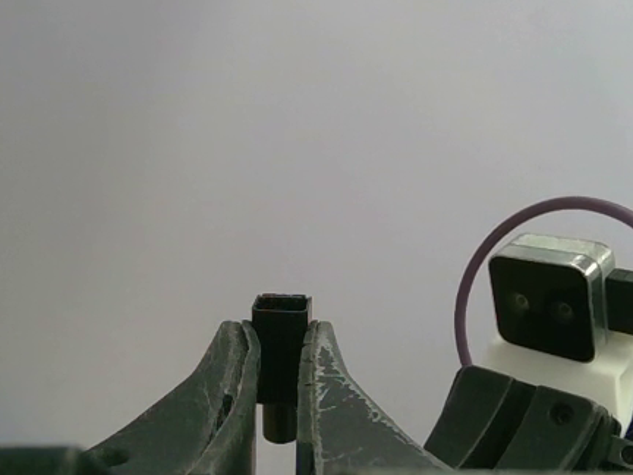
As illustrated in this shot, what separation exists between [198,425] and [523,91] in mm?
700

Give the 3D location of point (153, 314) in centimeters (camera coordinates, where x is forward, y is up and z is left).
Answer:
(70.1, -8.5, 18.1)

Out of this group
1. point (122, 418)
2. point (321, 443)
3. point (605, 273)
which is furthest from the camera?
point (122, 418)

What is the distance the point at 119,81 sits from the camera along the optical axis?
718 mm

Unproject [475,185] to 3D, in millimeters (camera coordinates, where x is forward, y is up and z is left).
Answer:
(704, 58, -178)

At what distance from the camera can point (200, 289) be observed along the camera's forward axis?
0.701 metres

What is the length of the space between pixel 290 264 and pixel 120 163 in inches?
8.83

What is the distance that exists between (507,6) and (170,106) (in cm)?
40.1

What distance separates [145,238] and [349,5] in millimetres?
351

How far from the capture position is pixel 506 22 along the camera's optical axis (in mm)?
714

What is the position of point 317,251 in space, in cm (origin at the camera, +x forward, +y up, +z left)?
(70.0, -1.5, -0.1)

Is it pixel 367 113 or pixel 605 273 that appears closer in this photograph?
pixel 605 273

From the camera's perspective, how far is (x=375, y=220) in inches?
27.63

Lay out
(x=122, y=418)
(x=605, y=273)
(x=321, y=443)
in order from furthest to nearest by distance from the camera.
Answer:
(x=122, y=418) > (x=605, y=273) > (x=321, y=443)

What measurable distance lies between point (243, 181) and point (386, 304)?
208 mm

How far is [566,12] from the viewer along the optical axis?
0.714 metres

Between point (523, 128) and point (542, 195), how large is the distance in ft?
0.259

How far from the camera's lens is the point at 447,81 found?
711 mm

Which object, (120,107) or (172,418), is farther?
(120,107)

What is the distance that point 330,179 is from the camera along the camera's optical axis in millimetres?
705

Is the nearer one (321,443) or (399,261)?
(321,443)

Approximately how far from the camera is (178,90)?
2.346ft

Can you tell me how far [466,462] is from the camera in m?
0.208
